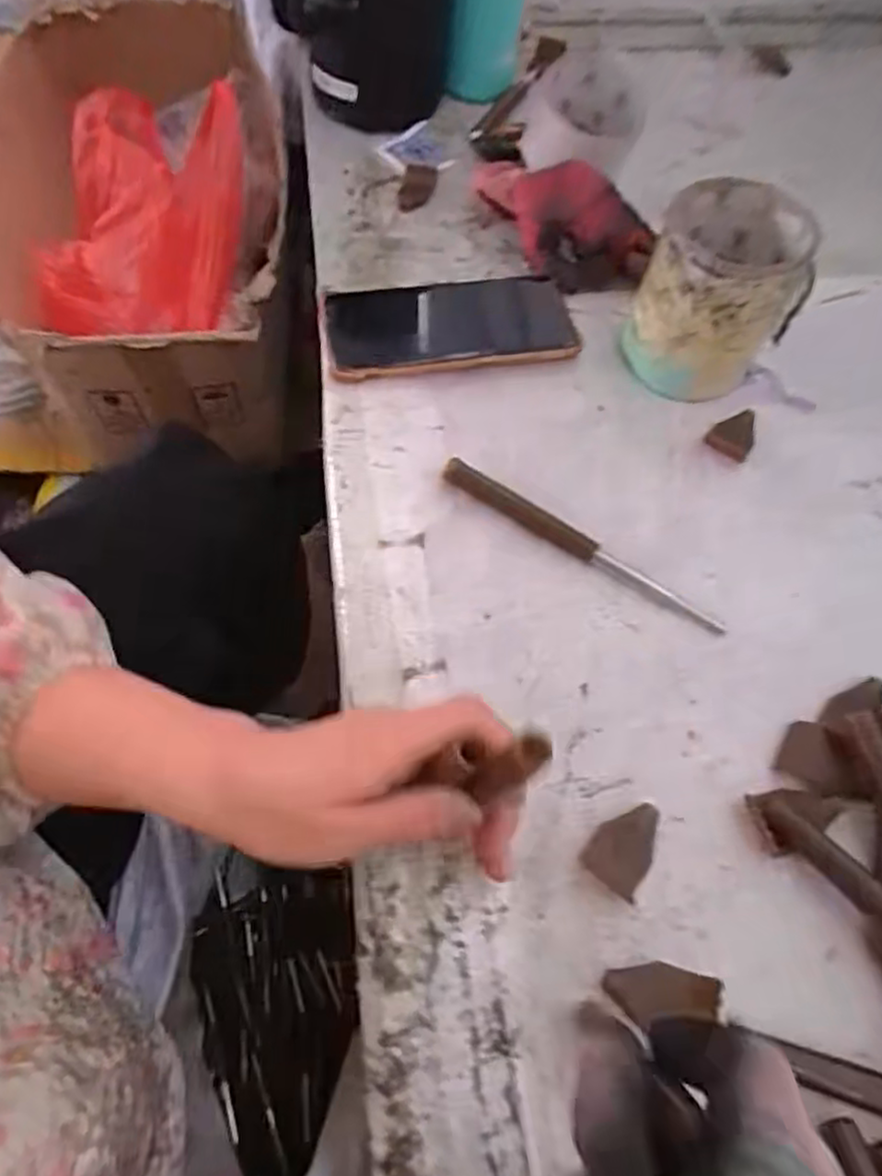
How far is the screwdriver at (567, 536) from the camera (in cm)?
38.7
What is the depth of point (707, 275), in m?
0.38
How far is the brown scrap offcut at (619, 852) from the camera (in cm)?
31.2
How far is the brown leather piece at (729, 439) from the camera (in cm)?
42.8
